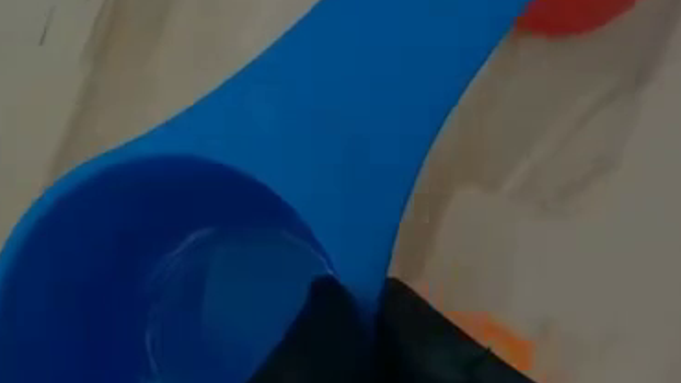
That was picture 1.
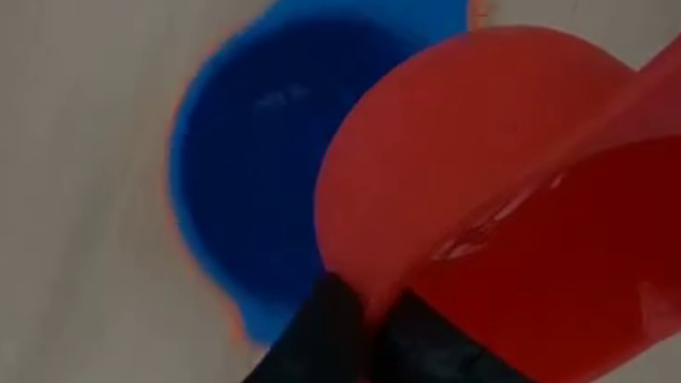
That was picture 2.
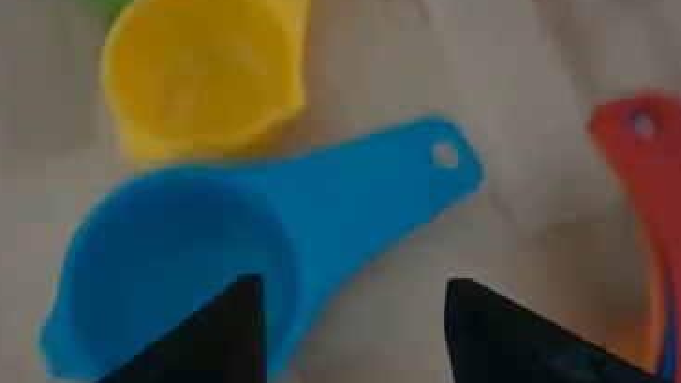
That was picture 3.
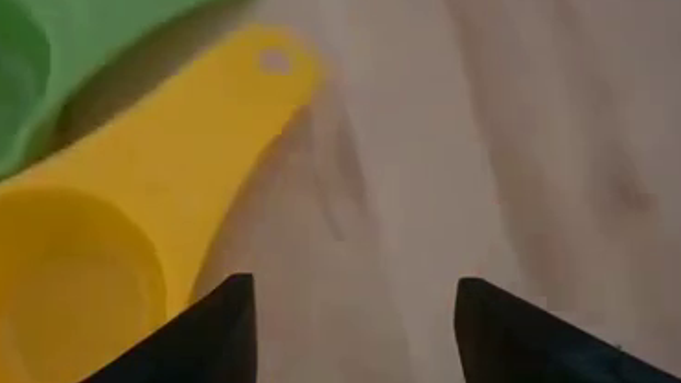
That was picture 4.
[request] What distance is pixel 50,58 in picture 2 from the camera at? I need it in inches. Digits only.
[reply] 7
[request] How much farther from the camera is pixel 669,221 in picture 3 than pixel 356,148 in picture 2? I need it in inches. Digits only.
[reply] 2
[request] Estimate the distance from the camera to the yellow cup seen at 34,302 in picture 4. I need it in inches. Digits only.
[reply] 6
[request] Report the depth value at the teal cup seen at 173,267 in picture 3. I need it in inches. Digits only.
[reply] 7
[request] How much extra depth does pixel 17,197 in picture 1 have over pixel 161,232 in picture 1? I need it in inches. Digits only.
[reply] 3
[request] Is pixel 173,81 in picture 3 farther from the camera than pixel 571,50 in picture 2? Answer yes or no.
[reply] yes
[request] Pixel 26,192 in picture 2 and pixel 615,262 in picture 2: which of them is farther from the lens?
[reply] pixel 26,192 in picture 2
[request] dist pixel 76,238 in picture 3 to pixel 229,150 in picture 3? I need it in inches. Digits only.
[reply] 2
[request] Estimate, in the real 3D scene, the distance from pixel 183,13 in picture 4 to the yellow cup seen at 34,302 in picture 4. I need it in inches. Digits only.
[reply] 4
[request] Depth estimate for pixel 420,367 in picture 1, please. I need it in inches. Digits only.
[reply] 3
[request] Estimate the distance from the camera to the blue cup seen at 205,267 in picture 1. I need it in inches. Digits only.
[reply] 5
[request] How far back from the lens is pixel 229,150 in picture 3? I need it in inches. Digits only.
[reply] 7
